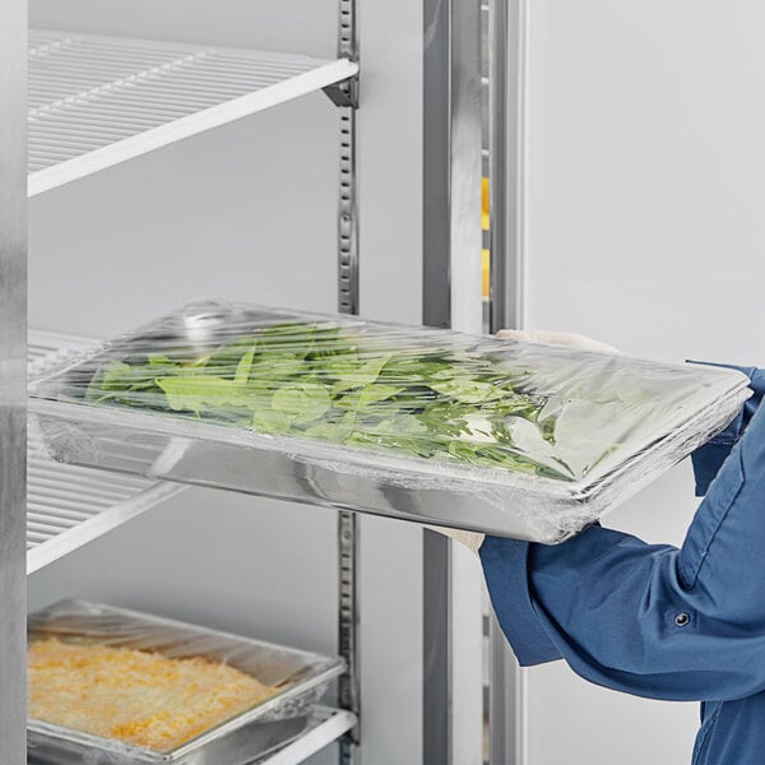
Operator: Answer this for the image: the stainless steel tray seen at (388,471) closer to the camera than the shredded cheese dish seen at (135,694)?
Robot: Yes.
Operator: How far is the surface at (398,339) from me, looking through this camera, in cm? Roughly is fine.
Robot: Maybe 169 centimeters.
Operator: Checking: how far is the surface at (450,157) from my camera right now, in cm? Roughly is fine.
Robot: Roughly 179 centimeters.
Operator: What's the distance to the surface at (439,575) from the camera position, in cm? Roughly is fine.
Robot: I'd say 187 centimeters.
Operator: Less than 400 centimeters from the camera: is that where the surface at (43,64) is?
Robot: Yes.
